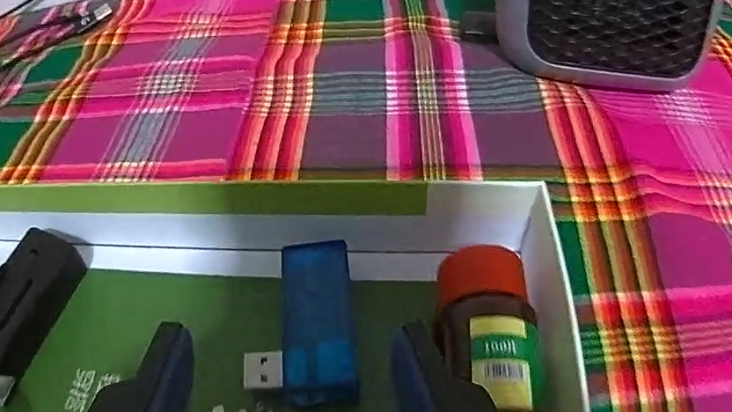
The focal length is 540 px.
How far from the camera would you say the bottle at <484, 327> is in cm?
12.8
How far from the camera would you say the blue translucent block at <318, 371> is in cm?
14.5
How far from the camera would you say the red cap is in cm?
14.2
